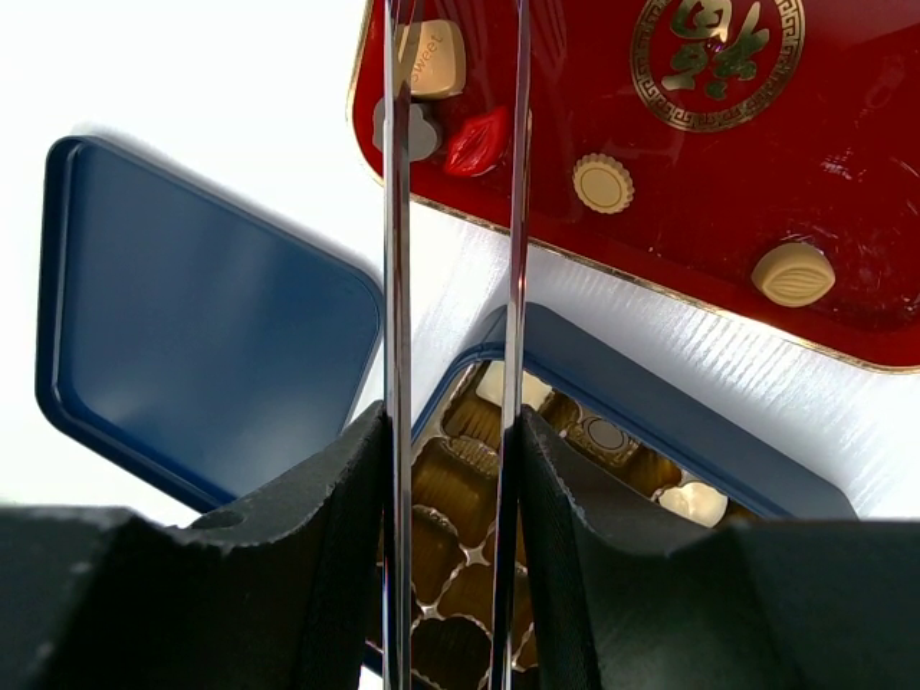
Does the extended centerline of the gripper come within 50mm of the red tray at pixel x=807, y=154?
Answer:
No
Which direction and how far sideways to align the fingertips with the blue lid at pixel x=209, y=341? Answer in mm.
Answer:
Left by 132mm
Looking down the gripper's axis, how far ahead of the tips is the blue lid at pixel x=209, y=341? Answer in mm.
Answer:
110mm
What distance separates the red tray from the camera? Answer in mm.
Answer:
194mm
